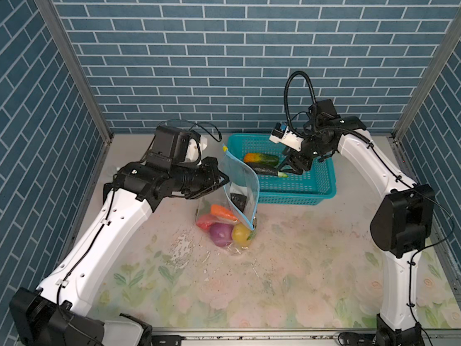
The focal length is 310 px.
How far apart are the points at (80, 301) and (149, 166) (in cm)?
24.1
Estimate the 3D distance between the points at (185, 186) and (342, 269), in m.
0.565
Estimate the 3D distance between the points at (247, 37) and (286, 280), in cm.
73.7
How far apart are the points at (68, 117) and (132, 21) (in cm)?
37.7
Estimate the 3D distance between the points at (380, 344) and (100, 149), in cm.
114.2
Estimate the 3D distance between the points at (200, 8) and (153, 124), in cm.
51.4
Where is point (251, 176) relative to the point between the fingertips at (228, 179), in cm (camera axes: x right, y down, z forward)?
5.5, -0.7, 4.2
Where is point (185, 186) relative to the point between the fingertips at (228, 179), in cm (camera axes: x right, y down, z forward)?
-8.2, 0.7, -12.4
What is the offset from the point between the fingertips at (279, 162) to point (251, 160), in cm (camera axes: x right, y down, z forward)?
-8.0, -0.6, 18.1
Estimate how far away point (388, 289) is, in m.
0.639
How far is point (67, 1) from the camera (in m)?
0.868
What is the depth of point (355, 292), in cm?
85.0
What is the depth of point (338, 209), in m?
1.027
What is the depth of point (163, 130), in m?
0.554
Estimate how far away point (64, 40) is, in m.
0.931
